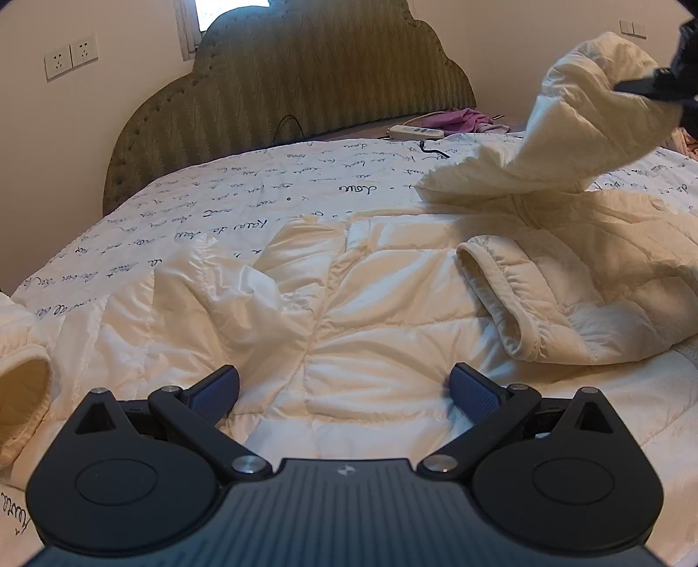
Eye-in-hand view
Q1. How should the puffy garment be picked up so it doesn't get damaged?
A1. Grip a fold of the fabric gently and lift slowly so the thin shell doesn't snag or tear.

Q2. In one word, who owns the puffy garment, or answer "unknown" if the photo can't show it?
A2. Unknown

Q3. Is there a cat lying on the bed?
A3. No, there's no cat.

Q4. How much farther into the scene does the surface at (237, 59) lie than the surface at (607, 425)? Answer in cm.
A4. Roughly 74.3 cm

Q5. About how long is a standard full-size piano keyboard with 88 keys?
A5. About 1.2 metres

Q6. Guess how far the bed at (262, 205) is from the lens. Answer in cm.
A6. Roughly 38.1 cm

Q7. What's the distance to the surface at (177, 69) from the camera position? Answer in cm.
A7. Roughly 73.1 cm

